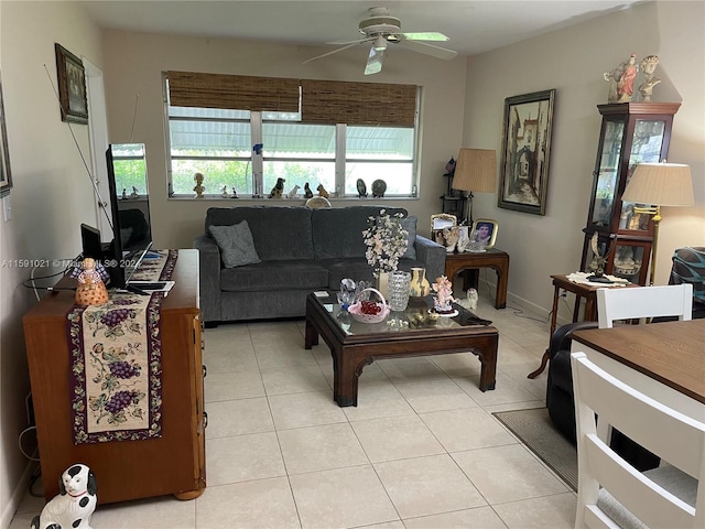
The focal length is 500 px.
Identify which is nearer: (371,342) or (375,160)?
(371,342)

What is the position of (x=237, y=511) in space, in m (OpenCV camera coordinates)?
(-0.47, 1.00, 2.04)

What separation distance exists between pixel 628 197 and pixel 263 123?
3.76 meters

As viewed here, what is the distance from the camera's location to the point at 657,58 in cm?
325

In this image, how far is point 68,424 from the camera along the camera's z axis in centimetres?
192

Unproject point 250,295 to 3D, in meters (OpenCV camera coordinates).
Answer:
(-0.83, 0.26, 4.12)

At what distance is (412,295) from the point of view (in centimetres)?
356

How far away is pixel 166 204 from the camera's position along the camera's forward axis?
5273mm

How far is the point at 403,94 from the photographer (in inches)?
227

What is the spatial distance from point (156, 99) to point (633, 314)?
4.69 metres

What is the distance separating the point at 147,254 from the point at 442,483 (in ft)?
6.83

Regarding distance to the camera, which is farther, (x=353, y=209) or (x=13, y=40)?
(x=353, y=209)

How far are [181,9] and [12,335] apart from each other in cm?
299

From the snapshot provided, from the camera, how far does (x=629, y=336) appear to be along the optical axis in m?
1.88

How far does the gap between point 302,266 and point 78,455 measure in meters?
2.51

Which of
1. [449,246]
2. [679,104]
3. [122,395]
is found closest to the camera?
[122,395]

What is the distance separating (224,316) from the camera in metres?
4.12

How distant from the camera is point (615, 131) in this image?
3461 millimetres

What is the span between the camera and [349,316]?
3.16 metres

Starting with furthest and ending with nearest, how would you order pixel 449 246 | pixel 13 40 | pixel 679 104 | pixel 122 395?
pixel 449 246, pixel 679 104, pixel 13 40, pixel 122 395

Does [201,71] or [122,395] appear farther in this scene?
[201,71]

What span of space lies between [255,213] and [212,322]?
1.06m

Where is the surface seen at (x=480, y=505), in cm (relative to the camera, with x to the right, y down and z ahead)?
(54, 101, 211)
